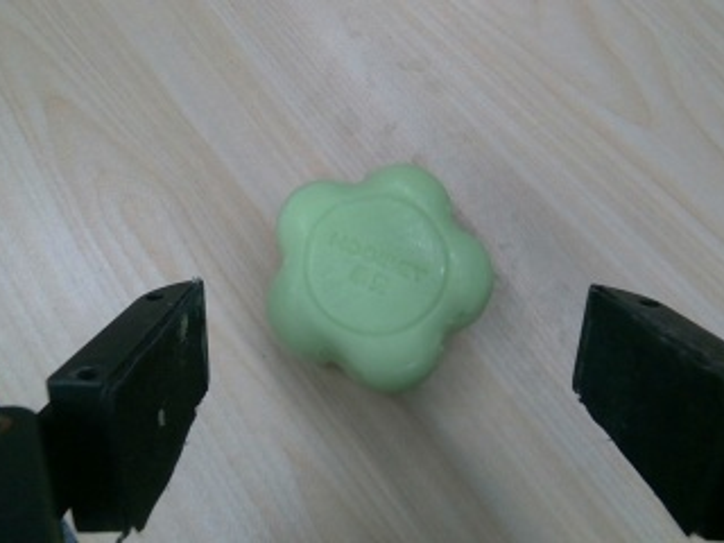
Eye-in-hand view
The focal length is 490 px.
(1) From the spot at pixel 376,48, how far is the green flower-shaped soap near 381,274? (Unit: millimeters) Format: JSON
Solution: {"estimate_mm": 101}
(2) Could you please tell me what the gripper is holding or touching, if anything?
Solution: The gripper does not appear to be holding or touching anything.
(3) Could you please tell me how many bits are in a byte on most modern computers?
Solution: Eight bits
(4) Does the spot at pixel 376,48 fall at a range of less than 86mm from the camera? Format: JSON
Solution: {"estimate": false}
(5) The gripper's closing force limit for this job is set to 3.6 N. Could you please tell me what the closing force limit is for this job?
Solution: The closing force limit is 3.6 N.
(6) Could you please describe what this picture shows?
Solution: A light green, flower-shaped object with raised lettering sits on a pale wood-grain surface between two dark gripper jaws.
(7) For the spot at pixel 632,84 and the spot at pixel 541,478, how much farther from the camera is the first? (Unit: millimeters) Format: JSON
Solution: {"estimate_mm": 31}
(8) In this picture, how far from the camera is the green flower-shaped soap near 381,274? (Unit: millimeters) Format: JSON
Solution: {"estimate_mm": 131}
